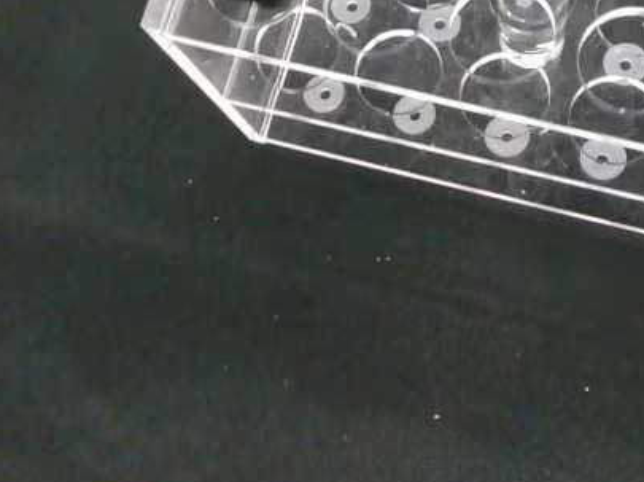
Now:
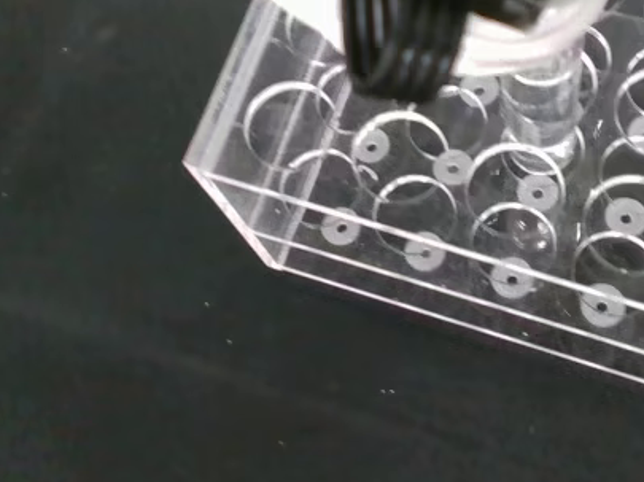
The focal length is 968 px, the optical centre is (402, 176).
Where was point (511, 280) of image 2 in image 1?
[506, 137]
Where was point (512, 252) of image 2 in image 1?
[505, 103]
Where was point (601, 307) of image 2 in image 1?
[602, 159]
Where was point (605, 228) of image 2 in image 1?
[603, 74]
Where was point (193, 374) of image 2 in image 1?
[181, 253]
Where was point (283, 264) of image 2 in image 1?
[266, 136]
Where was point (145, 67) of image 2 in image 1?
out of view
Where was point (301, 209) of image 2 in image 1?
[279, 73]
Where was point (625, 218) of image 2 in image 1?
[625, 65]
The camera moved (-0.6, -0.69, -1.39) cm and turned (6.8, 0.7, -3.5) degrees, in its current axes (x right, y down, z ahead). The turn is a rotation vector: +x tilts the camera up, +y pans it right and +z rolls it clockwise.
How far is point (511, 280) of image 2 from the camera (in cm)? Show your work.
Same point in image 1: (506, 137)
Lens distortion: small
With the camera's turn undone = (506, 137) rotated by (-6.8, -0.7, 3.5) degrees = (493, 258)
Shift in y = 258 - 280 = -22 px
Pixels from centre = 258 - 176 = 82 px
Depth = (focal length · move down - pixels from centre · move ahead) / shift = (968 · (-0.69) - 82 · (-1.39)) / (-22) = (-667.92 - (-113.98)) / (-22) = -553.94 / (-22) = 25.2 cm
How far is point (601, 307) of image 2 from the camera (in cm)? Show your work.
Same point in image 1: (602, 159)
Lens distortion: small
With the camera's turn undone = (602, 159) rotated by (-6.8, -0.7, 3.5) degrees = (588, 286)
Shift in y = 286 - 307 = -21 px
Pixels from centre = 286 - 176 = 110 px
Depth = (focal length · move down - pixels from centre · move ahead) / shift = (968 · (-0.69) - 110 · (-1.39)) / (-21) = (-667.92 - (-152.9)) / (-21) = -515.02 / (-21) = 24.5 cm
